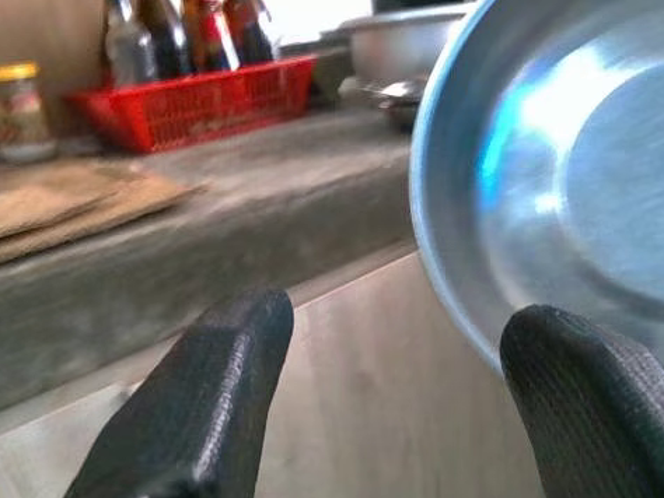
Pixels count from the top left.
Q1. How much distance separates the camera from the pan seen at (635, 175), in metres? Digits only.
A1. 0.177

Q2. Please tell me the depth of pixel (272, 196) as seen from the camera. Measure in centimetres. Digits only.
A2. 45.6

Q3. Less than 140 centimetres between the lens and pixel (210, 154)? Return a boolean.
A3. true

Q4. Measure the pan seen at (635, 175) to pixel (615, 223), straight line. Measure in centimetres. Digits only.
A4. 1.6

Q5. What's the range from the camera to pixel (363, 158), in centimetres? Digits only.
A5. 53.5

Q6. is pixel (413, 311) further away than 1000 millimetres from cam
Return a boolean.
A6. false

